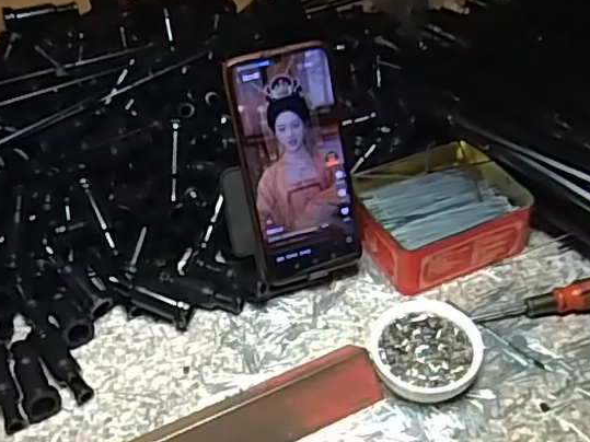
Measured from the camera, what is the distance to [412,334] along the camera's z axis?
0.469 m

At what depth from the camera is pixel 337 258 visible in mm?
511

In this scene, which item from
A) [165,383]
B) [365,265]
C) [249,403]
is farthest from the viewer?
[365,265]

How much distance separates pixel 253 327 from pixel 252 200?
0.095 m

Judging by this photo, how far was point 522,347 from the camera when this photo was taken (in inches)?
18.59

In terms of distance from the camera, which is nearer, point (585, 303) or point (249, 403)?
point (249, 403)

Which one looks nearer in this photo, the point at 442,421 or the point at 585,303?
the point at 442,421

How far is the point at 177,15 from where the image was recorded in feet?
2.146

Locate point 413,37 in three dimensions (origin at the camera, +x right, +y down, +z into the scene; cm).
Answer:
(11.5, -17.9, 66.2)

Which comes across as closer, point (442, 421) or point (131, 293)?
point (442, 421)

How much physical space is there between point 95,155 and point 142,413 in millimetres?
222

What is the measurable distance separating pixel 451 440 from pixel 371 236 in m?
0.171

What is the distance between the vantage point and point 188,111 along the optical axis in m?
0.549

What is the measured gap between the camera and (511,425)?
0.429 metres

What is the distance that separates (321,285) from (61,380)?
20.3 cm

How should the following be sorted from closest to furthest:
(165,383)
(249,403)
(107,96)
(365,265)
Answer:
(249,403)
(165,383)
(365,265)
(107,96)

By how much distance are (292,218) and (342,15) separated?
1.104 ft

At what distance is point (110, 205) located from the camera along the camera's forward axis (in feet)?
1.727

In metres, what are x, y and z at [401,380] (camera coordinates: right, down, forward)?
(0.069, 0.104, 0.438)

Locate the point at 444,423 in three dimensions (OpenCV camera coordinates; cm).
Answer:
(9.7, 13.1, 43.2)

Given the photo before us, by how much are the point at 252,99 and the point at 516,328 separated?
250 mm

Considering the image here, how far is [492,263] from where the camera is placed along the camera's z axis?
53.4 centimetres

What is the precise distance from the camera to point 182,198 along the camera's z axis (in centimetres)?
54.1
